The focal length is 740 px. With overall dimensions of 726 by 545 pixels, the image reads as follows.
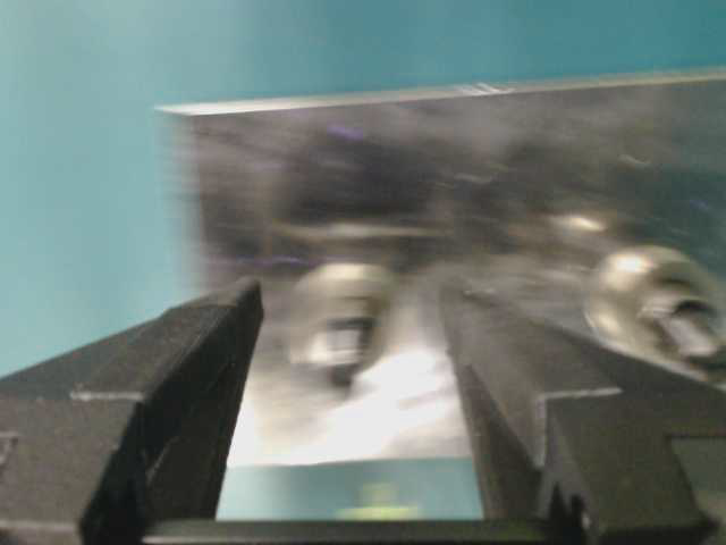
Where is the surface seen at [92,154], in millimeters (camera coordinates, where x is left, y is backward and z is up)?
(76, -211, 37)

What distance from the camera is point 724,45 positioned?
0.197m

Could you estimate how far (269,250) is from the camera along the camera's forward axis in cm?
19.1

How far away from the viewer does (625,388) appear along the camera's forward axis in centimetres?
9.1

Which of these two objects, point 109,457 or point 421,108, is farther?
point 421,108

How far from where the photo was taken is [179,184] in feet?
0.689

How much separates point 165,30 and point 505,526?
6.72 inches

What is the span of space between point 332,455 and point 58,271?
3.90 inches

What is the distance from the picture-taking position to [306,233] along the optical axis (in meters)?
0.189

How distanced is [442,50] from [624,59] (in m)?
0.049

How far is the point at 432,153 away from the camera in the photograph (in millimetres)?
183

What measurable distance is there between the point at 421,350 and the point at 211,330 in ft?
0.293

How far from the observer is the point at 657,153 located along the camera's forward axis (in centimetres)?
18.1

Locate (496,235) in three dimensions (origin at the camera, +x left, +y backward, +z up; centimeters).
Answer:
(-3.5, -18.8, 1.2)

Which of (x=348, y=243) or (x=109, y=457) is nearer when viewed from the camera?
(x=109, y=457)

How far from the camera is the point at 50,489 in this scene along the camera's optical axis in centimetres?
7.2

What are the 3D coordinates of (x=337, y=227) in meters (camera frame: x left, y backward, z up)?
(0.005, -0.189, 0.014)

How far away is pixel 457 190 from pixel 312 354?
58 millimetres

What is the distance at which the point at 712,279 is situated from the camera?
189 millimetres

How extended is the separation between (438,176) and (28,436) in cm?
12.6

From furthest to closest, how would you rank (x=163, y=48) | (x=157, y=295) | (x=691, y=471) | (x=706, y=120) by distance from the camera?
1. (x=157, y=295)
2. (x=163, y=48)
3. (x=706, y=120)
4. (x=691, y=471)

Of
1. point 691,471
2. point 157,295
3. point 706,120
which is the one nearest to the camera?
point 691,471

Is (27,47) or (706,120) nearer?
(706,120)
